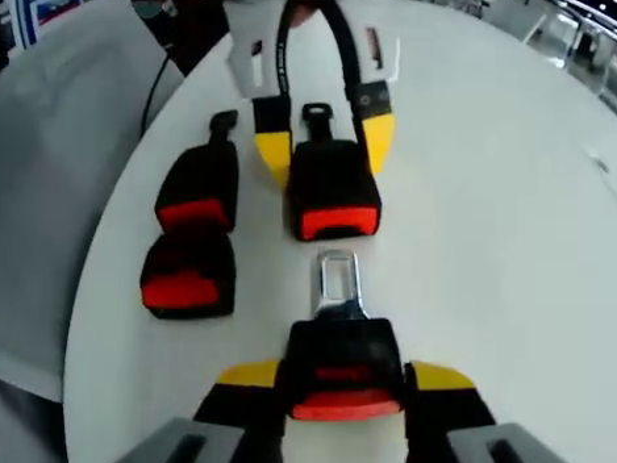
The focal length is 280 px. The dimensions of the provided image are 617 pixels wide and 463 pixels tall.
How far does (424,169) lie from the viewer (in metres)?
0.208

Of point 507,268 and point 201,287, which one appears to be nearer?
point 201,287

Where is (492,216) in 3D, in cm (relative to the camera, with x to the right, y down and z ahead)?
(13.9, -1.3, 17.8)

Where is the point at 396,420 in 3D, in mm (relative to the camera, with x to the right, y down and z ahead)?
(41, 93, 109)

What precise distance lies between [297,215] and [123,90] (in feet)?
0.949

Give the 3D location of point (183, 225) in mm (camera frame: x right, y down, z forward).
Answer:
(-76, -4, 157)

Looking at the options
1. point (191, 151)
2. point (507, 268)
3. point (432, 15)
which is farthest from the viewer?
point (432, 15)

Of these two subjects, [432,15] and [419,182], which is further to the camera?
[432,15]

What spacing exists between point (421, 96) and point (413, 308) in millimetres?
261

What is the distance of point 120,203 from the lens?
20.3 cm

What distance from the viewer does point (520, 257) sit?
0.512 ft

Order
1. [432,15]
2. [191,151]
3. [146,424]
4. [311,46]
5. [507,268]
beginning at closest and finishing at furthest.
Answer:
[146,424] → [507,268] → [191,151] → [311,46] → [432,15]

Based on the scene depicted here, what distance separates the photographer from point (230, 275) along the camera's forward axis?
0.149 meters

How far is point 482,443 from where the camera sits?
1.70 inches

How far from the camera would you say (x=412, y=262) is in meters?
0.160

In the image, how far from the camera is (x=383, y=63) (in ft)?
0.459

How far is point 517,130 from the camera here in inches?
9.96

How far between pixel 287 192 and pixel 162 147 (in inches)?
6.01

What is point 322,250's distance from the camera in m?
0.166

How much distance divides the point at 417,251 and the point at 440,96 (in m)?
0.239

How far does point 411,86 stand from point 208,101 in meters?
0.250

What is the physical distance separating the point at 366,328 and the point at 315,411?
4.4 centimetres

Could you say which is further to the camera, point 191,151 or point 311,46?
point 311,46
